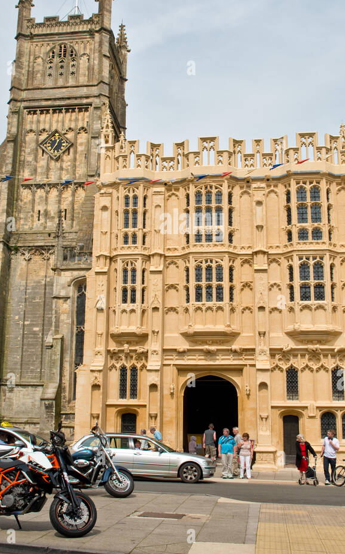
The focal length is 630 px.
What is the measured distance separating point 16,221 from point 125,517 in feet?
128

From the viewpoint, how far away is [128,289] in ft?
97.5

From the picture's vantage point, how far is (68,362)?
40.4 m

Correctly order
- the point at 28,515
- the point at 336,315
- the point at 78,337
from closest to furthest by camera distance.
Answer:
the point at 28,515
the point at 336,315
the point at 78,337

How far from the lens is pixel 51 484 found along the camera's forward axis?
10.3m

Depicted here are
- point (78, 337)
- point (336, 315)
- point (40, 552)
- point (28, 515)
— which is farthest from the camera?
point (78, 337)

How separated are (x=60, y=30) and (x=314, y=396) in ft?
132

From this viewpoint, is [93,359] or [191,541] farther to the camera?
[93,359]

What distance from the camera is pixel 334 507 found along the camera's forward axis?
1432 centimetres

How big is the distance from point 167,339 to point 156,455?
968cm

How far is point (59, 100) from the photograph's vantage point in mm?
51069

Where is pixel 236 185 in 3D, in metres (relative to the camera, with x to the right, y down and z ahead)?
(3.03, -4.37, 29.77)

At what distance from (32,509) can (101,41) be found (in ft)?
159

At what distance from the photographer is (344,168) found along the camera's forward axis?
28.9 m

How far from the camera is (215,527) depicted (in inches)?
432

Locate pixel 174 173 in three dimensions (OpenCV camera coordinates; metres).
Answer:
(0.12, -5.01, 30.42)

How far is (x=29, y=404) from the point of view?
141 ft

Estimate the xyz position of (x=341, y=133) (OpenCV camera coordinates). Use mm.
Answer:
(8092, -6859, 29695)

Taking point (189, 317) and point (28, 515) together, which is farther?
point (189, 317)

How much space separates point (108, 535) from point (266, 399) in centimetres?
1791

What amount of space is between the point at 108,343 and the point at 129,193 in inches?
285

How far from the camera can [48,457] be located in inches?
470
